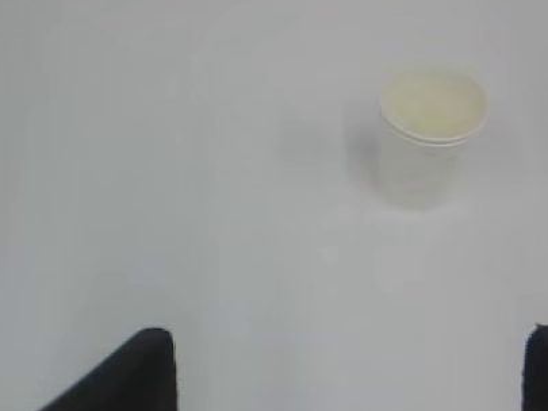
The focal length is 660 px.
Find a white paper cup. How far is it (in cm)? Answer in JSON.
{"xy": [433, 108], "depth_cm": 46.2}
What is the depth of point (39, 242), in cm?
44.6
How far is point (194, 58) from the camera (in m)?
0.566
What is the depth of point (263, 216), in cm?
46.8
